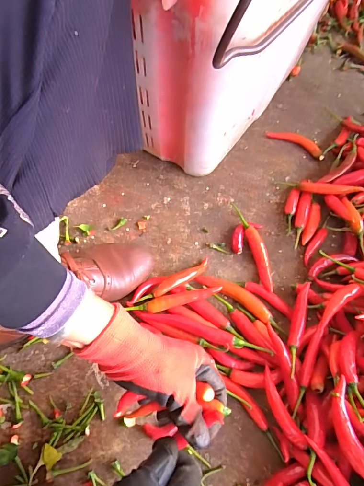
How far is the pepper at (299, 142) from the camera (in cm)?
62.6
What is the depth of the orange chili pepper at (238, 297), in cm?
48.7
